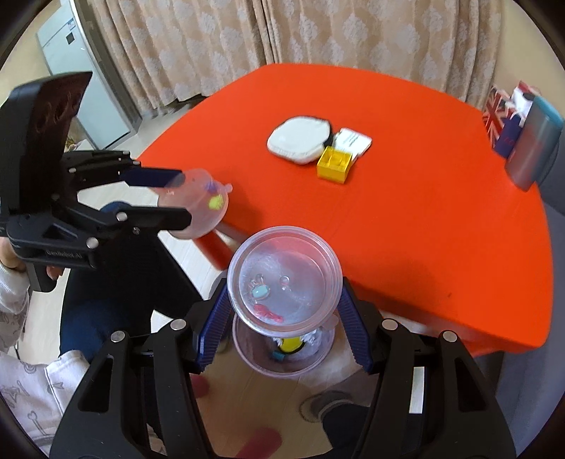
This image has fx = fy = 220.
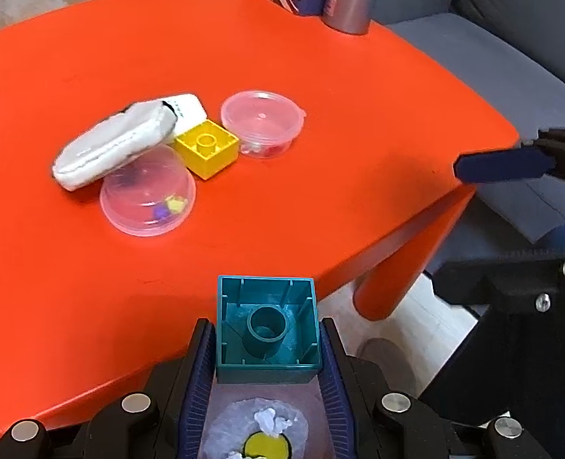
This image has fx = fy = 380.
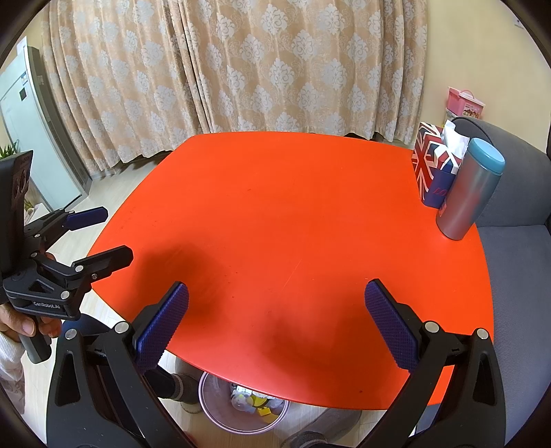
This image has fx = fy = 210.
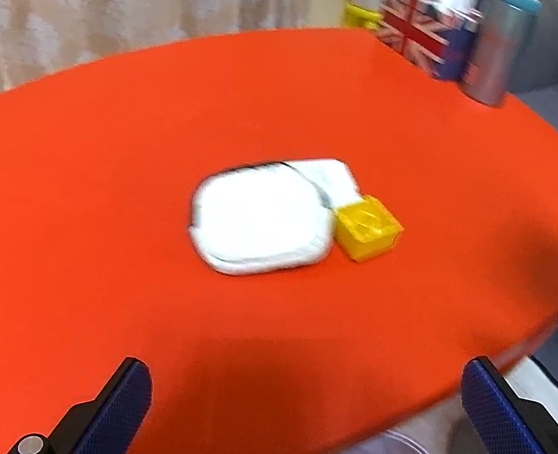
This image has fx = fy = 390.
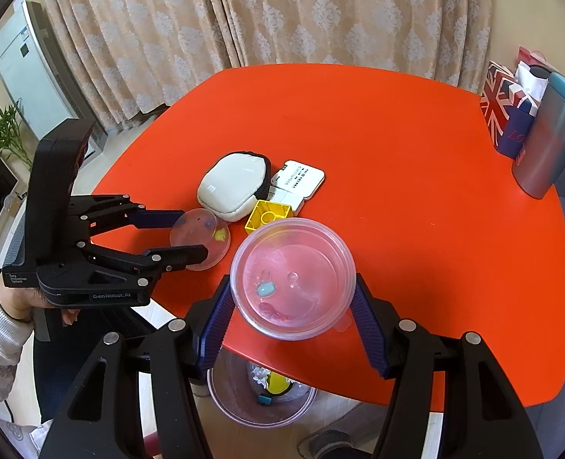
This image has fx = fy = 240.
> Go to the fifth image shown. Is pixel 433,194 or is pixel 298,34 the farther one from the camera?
Probably pixel 298,34.
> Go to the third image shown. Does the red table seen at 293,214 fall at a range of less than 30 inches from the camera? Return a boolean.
true
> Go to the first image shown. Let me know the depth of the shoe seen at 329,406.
Looks like 13.8 inches.
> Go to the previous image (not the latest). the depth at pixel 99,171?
That's 11.6 inches.
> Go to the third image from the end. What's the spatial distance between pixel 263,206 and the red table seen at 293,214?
approx 2.0 inches
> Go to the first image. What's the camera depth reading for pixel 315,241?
It's 4.5 inches away.
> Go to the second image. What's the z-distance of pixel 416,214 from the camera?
The camera is 10.4 inches from pixel 416,214.
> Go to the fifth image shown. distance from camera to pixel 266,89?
The depth is 15.0 inches.
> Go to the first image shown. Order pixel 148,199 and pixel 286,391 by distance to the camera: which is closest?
Pixel 286,391, by the look of it.
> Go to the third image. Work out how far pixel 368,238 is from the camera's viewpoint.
It's 11.1 inches away.
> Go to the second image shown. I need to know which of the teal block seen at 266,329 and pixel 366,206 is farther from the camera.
I'd go with pixel 366,206.
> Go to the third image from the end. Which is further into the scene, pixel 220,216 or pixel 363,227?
Pixel 220,216 is deeper.
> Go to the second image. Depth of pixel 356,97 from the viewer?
Close to 13.7 inches.
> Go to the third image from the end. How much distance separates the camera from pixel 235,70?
Its depth is about 34.9 inches.
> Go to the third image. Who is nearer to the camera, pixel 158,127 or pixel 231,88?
Pixel 231,88, by the look of it.
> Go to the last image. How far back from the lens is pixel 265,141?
Its depth is about 11.5 inches.
